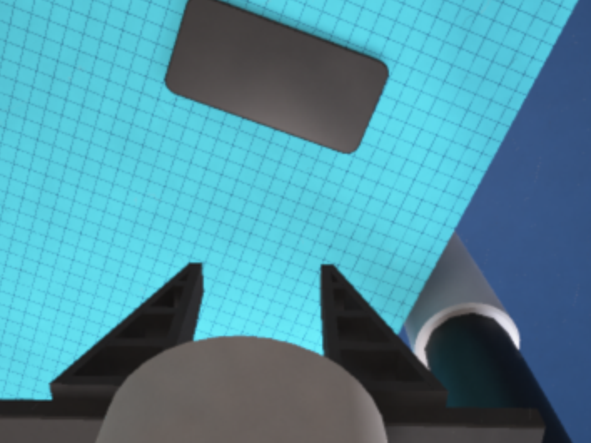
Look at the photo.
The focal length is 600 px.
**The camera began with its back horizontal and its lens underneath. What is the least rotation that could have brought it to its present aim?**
roughly 23°

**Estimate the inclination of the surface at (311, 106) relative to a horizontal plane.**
roughly 0°

